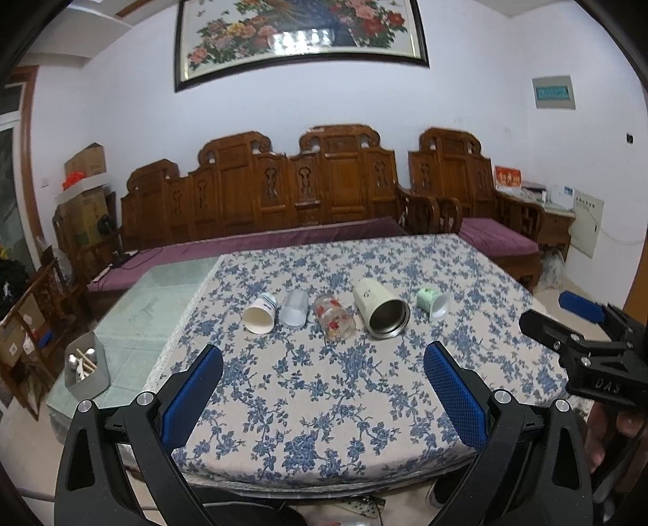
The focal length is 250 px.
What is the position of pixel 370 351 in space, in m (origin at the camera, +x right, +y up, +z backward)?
(0.091, -0.147, -0.459)

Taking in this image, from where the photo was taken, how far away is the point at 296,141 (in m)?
1.446

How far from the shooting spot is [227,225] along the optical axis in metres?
1.566

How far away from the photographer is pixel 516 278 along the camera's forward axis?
113.1cm

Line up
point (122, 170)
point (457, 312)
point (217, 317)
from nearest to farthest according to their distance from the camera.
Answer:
point (457, 312), point (217, 317), point (122, 170)

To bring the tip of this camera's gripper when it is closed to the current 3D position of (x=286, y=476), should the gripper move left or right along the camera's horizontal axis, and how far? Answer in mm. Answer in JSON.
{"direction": "left", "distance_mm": 51}

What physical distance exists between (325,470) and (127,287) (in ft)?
4.395

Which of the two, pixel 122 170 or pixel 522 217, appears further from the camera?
pixel 122 170

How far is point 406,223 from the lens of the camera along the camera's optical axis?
1391 mm

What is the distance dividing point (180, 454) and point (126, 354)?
35.1 centimetres

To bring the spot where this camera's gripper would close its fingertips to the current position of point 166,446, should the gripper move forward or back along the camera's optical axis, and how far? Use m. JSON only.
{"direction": "back", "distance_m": 0.076}

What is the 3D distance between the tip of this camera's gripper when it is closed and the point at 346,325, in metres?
0.404

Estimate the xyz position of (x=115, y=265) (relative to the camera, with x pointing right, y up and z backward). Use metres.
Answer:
(-1.446, 0.066, -1.286)

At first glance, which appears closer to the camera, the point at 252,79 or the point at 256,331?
the point at 256,331

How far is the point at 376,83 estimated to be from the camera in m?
1.275

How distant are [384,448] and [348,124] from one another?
5.464 feet

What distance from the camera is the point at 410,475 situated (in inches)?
11.07

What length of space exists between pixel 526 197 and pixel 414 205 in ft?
3.443

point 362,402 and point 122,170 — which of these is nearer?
point 362,402

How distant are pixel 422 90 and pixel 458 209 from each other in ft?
3.355

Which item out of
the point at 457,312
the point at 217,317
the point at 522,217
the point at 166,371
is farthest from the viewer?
the point at 522,217

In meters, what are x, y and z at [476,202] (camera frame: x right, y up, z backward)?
(1.117, 0.526, -1.516)

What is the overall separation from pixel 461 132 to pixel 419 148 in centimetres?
37.1

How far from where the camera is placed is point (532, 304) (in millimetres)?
503

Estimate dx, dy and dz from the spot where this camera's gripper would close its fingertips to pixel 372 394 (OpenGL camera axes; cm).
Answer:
(8.1, -16.2, -24.1)

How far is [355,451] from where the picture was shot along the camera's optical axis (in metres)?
0.281

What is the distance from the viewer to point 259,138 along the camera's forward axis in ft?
4.612
